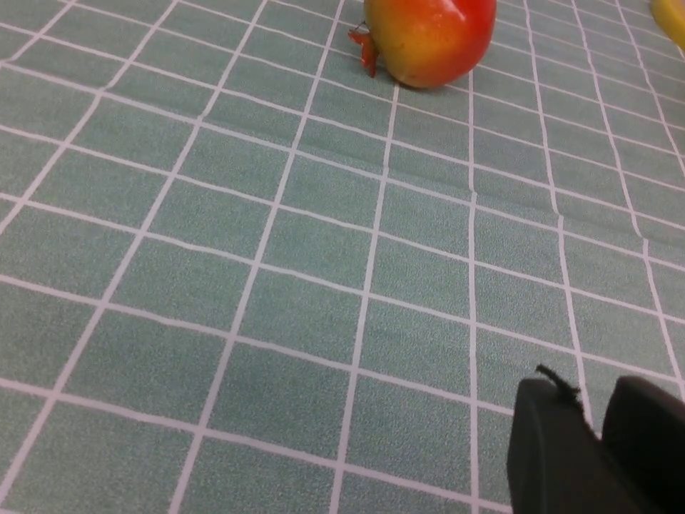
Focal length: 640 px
**Which is at a greater distance from the camera, pixel (363, 112) or pixel (66, 79)? Answer in a sentence.**
Seen from the camera, of pixel (363, 112) and pixel (66, 79) the further one is pixel (363, 112).

**Work out how far pixel (618, 284) is from the camera's viewpoint. Roughly is fine. Answer in a sentence.**
The camera sees pixel (618, 284) at a depth of 32 cm.

**depth check: pixel (289, 421) vs pixel (287, 34), which is farther
Answer in a sentence.**
From the camera's viewpoint, the farther of pixel (289, 421) and pixel (287, 34) is pixel (287, 34).

**how far away is pixel (66, 79) from pixel (648, 178)
Roughly is fine. Tell me briefly.**
Straight-line distance, pixel (648, 178) to pixel (66, 79): 33 cm.

